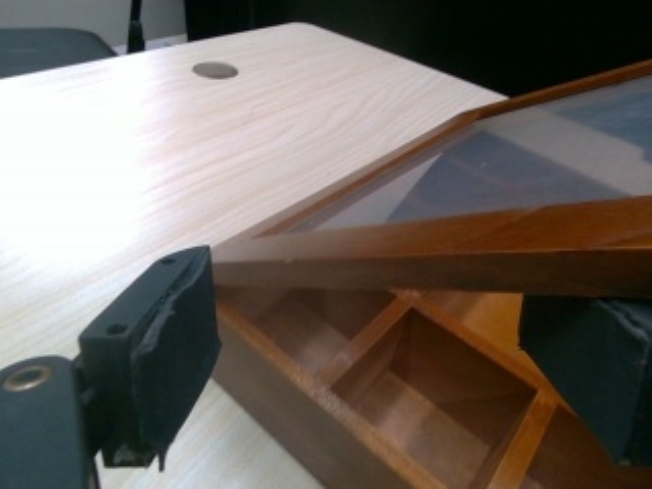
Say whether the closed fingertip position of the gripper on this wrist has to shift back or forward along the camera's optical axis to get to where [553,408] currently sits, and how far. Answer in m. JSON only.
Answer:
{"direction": "forward", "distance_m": 0.054}

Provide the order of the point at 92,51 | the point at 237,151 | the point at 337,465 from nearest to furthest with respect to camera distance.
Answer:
the point at 337,465 → the point at 237,151 → the point at 92,51

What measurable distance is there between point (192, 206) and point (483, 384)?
0.704 feet

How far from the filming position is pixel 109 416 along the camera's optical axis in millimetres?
66

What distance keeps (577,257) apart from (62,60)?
3.857ft

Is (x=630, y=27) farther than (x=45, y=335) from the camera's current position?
Yes

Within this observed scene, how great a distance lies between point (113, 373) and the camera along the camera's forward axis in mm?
64

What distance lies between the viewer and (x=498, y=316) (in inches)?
10.16

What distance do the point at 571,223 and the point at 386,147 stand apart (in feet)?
1.092

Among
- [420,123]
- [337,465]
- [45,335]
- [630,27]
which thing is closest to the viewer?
[337,465]

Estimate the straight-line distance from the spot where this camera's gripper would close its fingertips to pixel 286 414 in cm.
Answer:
8.6

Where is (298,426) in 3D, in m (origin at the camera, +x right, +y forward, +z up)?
(-0.010, 0.168, -0.070)

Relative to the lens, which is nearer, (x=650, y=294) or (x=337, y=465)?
(x=650, y=294)

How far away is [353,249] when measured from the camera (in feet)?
0.389

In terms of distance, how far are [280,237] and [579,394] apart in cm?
11.7

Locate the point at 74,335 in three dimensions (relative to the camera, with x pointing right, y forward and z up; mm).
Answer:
(-124, 216, -45)

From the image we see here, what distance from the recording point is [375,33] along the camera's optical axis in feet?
3.684

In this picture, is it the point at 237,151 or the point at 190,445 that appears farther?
the point at 237,151

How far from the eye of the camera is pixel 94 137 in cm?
35.2

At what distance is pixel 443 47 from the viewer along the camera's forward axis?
1.014 meters

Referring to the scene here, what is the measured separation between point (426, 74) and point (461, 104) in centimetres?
9.2

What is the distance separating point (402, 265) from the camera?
0.099 m

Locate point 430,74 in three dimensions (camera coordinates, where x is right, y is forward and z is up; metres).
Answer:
(0.138, 0.579, 0.223)

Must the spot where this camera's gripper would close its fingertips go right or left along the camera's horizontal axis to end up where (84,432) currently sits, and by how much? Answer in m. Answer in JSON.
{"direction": "left", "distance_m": 0.038}

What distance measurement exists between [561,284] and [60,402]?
0.079m

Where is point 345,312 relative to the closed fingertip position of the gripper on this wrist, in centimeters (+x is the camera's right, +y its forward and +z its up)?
(0.1, 12.5, -2.9)

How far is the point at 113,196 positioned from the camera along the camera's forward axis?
0.300 metres
